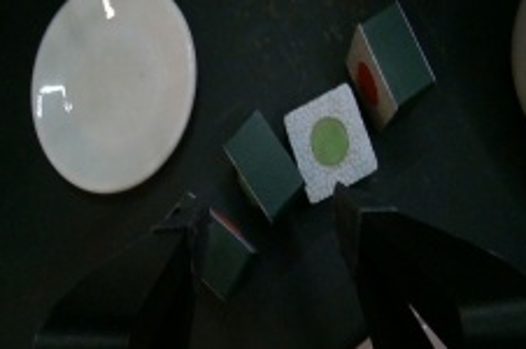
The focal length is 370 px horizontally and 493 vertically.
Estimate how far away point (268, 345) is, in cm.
18.6
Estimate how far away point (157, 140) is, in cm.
20.2
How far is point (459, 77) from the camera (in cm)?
20.2
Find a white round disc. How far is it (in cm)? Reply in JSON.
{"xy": [117, 87], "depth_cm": 21.2}
